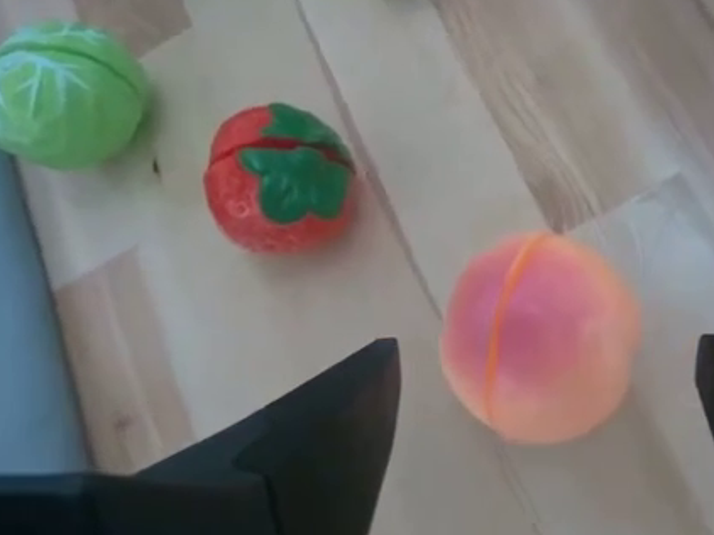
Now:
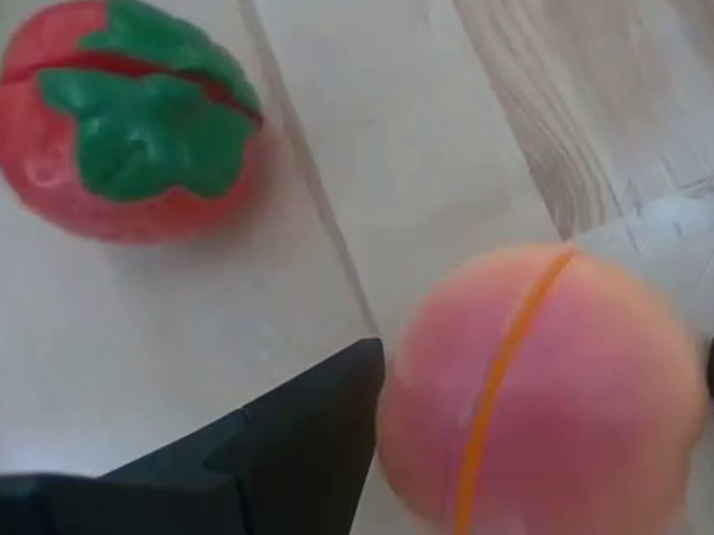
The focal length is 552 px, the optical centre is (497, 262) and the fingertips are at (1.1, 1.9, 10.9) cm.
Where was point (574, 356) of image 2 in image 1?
[553, 289]
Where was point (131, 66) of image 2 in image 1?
[284, 143]
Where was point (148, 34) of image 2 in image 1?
[293, 124]
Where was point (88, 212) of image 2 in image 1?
[262, 231]
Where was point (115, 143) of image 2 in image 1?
[278, 189]
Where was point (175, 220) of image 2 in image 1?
[308, 235]
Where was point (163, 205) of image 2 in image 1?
[302, 225]
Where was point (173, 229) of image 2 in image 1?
[307, 240]
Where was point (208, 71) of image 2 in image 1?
[325, 143]
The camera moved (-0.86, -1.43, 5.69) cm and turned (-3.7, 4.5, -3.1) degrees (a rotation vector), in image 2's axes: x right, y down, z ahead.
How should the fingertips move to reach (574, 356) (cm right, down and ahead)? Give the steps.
Match in image 1: (553, 289)
Lens distortion: small
With the camera's turn undone = (553, 289) rotated by (3.7, -4.5, 3.1) degrees = (509, 255)
Parallax in y = 255 - 356 = -101 px
Pixels from centre = 255 - 262 = -7 px
Depth = (focal length * move down - pixels from centre * move ahead) / parallax = (552 * (-1.43) - (-7) * 5.69) / (-101) = (-789.36 - (-39.83)) / (-101) = -749.53 / (-101) = 7.4 cm
Right of the camera = (x - centre x) * depth / focal length = (574 - 497) * 7.4 / 552 = 1.0 cm
Down from the camera = (y - centre y) * depth / focal length = (356 - 262) * 7.4 / 552 = 1.3 cm
From the fingertips = (right, down, depth) - fingertips = (1.0, 1.3, 7.4) - (1.1, 1.9, 10.9) = (-0.1, -0.6, -3.5) cm
Between the fingers? maybe
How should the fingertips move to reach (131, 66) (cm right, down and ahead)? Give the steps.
Match in image 1: (284, 143)
Lens distortion: small
With the camera's turn undone = (284, 143) rotated by (3.7, -4.5, 3.1) degrees = (237, 87)
Parallax in x = 237 - 131 = 106 px
Pixels from centre = 237 - 497 = -260 px
Depth = (focal length * move right - pixels from centre * move ahead) / parallax = (552 * (-0.86) - (-260) * 5.69) / 106 = (-474.72 - (-1479.4)) / 106 = 1004.68 / 106 = 9.5 cm
Right of the camera = (x - centre x) * depth / focal length = (131 - 497) * 9.5 / 552 = -6.3 cm
Down from the camera = (y - centre y) * depth / focal length = (66 - 262) * 9.5 / 552 = -3.4 cm
From the fingertips = (right, down, depth) - fingertips = (-6.3, -3.4, 9.5) - (1.1, 1.9, 10.9) = (-7.4, -5.3, -1.4) cm
Between the fingers? no
